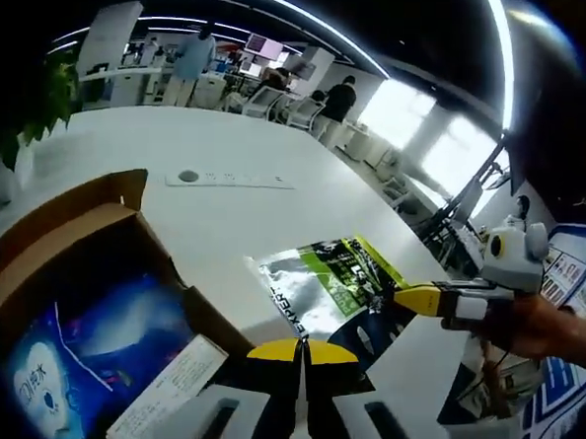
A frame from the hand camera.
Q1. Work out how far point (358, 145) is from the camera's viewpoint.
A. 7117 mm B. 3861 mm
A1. B. 3861 mm

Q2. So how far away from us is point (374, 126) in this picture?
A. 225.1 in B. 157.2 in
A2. B. 157.2 in

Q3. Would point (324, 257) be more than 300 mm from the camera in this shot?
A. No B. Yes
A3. A. No

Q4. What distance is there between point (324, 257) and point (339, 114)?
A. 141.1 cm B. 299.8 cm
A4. B. 299.8 cm

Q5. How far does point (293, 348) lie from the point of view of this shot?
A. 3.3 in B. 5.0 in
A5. A. 3.3 in

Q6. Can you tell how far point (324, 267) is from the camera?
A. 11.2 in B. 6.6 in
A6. B. 6.6 in

